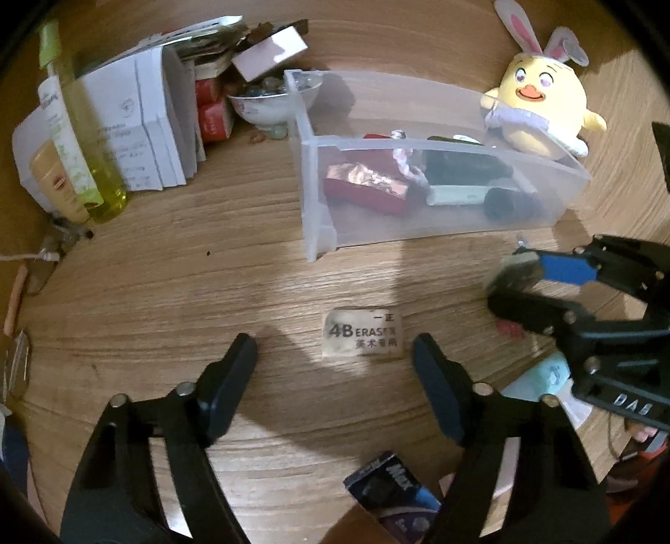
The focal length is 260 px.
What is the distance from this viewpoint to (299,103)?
4.63 inches

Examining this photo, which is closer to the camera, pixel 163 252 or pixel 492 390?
pixel 492 390

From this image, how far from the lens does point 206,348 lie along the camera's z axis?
0.120 m

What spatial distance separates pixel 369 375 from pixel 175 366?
102 millimetres

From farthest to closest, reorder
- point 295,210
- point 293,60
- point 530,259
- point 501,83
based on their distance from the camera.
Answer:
point 501,83, point 293,60, point 295,210, point 530,259

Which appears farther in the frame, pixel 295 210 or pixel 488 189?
pixel 295 210

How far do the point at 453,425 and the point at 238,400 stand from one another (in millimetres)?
76

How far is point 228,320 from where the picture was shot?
13.0cm

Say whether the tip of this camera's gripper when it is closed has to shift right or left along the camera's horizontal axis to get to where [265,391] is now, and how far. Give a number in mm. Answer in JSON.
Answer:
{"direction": "left", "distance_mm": 33}

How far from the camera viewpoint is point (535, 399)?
0.305 feet

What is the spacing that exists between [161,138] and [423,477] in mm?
279

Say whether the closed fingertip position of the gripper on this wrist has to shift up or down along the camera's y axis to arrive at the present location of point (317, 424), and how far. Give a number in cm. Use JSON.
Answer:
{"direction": "down", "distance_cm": 3.5}

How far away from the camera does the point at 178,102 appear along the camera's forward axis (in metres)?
0.149

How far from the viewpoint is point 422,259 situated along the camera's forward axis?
0.524ft

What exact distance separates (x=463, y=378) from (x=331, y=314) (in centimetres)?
6.9

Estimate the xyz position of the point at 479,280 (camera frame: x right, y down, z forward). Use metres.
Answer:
(0.096, 0.006, 0.152)

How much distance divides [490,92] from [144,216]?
0.505 metres

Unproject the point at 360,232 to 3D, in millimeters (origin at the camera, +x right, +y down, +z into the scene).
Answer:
(15, -22, 150)

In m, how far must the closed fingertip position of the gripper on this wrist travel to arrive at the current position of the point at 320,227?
0.058

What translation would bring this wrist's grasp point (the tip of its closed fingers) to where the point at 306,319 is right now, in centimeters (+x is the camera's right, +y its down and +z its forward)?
(-1.5, -0.9, 0.3)

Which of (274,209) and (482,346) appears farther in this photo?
(274,209)

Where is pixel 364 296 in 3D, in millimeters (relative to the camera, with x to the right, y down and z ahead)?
(16, 15, 142)

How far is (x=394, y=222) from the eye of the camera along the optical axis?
0.149 meters

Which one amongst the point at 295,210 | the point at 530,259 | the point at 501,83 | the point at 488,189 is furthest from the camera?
the point at 501,83

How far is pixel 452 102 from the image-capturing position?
222 mm

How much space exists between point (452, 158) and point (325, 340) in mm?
107

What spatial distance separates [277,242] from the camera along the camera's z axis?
162 mm
